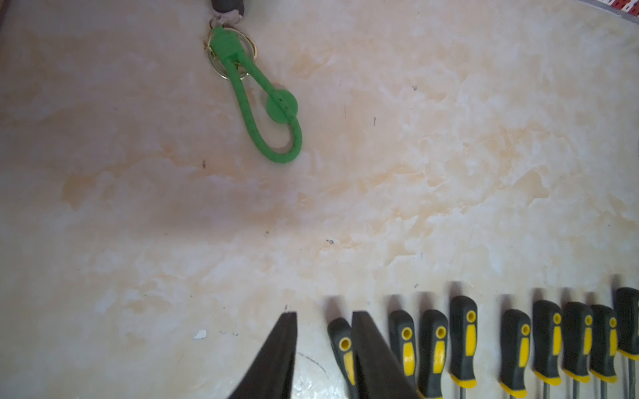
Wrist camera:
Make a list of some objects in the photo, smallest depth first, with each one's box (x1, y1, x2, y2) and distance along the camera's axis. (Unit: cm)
1. black and yellow screwdriver: [327, 317, 359, 399]; 14.9 cm
2. green keychain strap: [209, 26, 302, 164]; 15.4 cm
3. black and yellow screwdriver: [388, 310, 416, 388]; 15.9 cm
4. black and yellow screwdriver: [418, 310, 448, 399]; 16.3 cm
5. black and yellow screwdriver: [450, 296, 477, 399]; 17.1 cm
6. black and yellow screwdriver: [500, 309, 531, 399]; 18.1 cm
7. black and yellow screwdriver: [532, 300, 562, 399]; 19.1 cm
8. black and yellow screwdriver: [562, 302, 593, 399]; 19.6 cm

